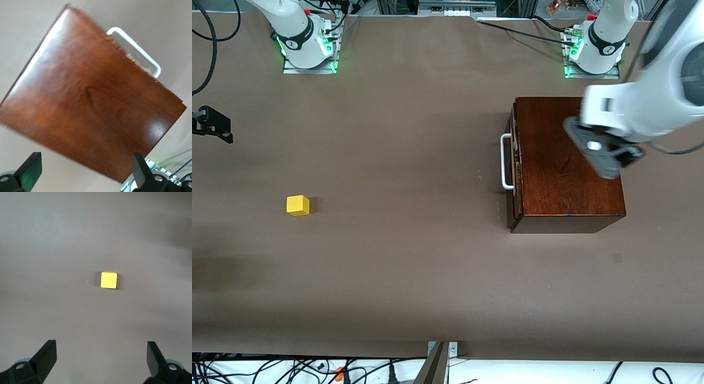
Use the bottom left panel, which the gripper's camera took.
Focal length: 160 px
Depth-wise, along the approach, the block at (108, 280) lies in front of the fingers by 34.0 cm.
